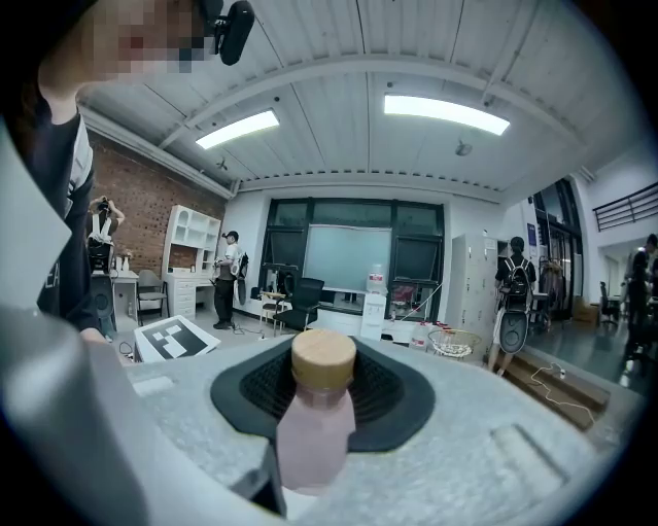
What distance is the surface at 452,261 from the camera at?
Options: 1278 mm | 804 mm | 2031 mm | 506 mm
2031 mm
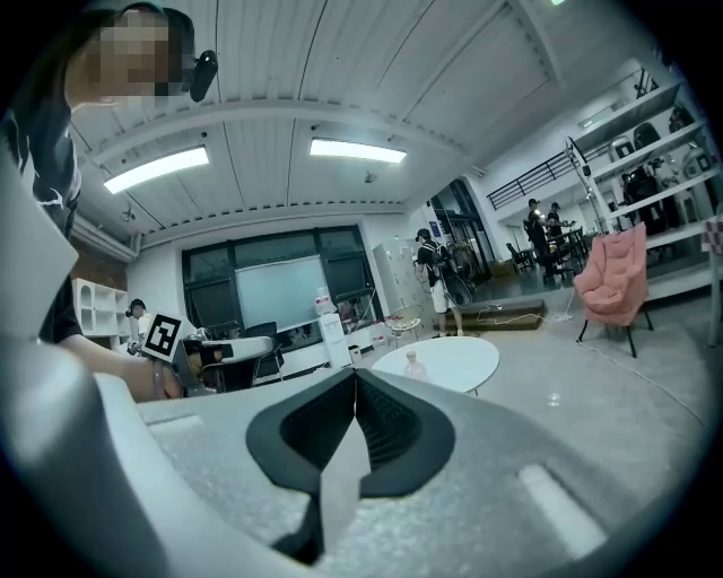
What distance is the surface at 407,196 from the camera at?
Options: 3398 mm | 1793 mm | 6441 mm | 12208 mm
3398 mm
